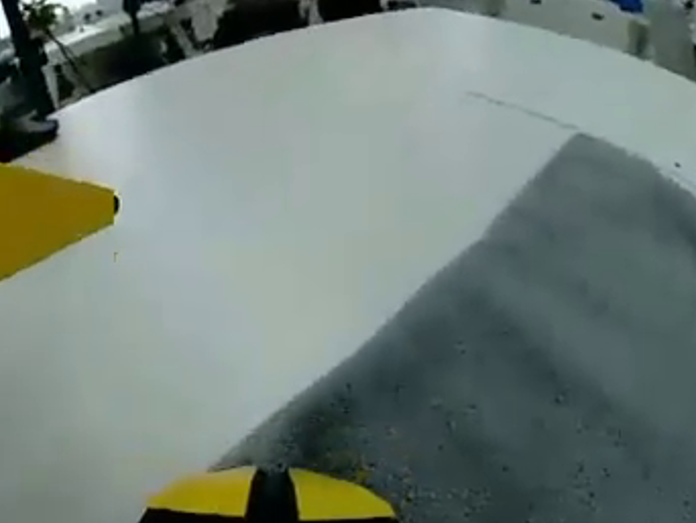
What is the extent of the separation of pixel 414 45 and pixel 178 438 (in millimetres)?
645

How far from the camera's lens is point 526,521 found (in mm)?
111

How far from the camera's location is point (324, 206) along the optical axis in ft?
0.842

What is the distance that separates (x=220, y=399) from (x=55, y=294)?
12.8 centimetres

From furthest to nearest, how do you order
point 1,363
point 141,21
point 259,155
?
point 141,21 → point 259,155 → point 1,363

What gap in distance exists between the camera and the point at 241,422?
5.80 inches

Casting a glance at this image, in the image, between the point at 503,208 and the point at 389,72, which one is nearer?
the point at 503,208

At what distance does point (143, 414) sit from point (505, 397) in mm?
139

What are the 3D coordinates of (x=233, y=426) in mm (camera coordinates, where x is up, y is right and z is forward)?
(-61, -40, 146)

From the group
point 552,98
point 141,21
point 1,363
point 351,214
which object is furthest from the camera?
point 141,21

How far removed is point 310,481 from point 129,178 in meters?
0.286

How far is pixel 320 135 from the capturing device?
1.115ft

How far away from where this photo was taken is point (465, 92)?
42.7cm

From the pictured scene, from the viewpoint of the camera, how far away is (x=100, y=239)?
0.784 ft

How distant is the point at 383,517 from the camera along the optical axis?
0.084 metres

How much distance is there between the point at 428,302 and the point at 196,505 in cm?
13.5

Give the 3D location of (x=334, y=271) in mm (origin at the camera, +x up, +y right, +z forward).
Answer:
(-5, -6, 211)

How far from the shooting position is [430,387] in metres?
0.154

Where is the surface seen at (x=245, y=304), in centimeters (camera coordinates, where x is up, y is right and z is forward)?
(-2.0, -4.7, 19.5)

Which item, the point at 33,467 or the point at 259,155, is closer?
the point at 33,467

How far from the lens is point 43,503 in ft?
0.366

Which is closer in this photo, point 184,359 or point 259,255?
point 184,359

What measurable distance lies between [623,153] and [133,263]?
0.395 metres
